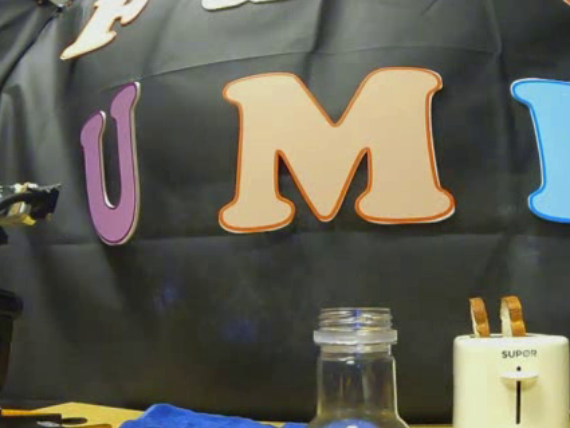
From where this photo was taken, how far away is point <58, 324> in cm? Round it.
71

Range to point <494, 267> in cm? Round it.
54

Taking depth into account, what's the distance between point <494, 267> and point <58, 324> in cm? Round it.
82

Is point <236, 309> at less than 33 cm from the camera? Answer yes or no.
no

How far off is point <294, 271> from whoever took this picture in cm? Round it.
62

